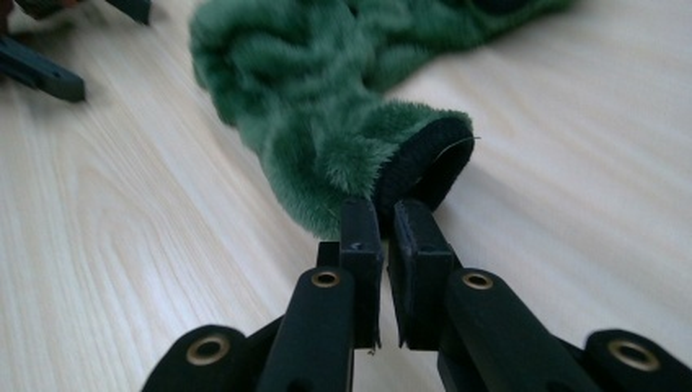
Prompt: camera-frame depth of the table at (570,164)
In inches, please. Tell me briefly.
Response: Estimated at 6.0 inches.

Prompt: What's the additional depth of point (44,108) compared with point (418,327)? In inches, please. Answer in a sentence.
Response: Point (44,108) is farther by 6.1 inches.

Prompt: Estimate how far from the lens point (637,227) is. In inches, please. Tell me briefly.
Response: 5.3 inches.

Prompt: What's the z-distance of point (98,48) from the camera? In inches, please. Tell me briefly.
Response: Roughly 10.1 inches.

